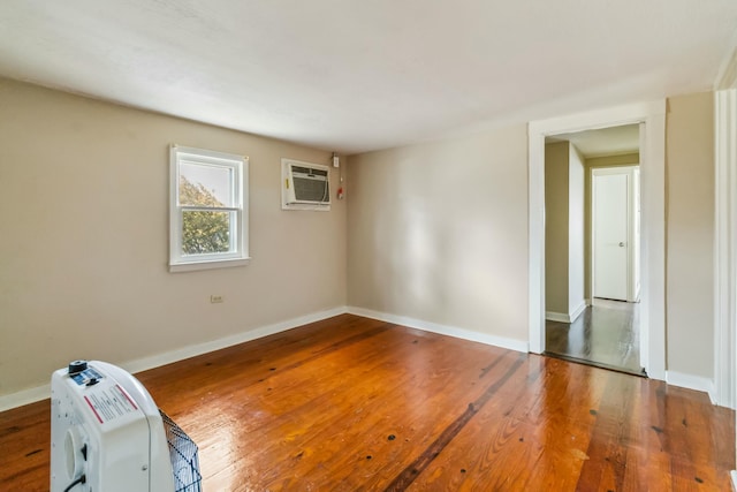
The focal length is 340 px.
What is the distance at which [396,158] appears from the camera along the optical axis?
441 centimetres

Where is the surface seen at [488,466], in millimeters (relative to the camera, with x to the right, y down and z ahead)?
(631, 1154, 1787)

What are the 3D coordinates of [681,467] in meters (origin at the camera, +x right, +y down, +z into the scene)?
(1.62, 1.14, 1.76)

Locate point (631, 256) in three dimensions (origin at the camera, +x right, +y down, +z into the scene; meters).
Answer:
(4.36, 0.17, 5.64)

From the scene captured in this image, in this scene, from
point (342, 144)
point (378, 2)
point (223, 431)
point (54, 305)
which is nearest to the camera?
point (378, 2)

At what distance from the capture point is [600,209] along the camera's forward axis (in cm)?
586

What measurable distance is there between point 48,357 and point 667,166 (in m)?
4.99

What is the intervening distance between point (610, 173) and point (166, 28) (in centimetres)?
631

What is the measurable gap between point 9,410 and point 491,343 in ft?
13.1

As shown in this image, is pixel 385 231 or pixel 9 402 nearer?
pixel 9 402

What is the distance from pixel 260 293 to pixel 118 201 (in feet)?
5.42

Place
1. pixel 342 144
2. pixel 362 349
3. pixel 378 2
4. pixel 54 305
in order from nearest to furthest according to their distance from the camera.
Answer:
pixel 378 2
pixel 54 305
pixel 362 349
pixel 342 144

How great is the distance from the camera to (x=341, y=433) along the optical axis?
2.09 metres

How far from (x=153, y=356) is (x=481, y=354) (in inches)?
121

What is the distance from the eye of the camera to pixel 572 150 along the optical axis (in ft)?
15.0

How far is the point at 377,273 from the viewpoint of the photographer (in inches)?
185

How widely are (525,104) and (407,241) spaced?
2.06 m

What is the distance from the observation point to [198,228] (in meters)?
3.42

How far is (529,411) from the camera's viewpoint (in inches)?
91.0

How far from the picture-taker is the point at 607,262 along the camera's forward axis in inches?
229

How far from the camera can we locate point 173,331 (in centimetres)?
322

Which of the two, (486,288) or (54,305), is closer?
(54,305)
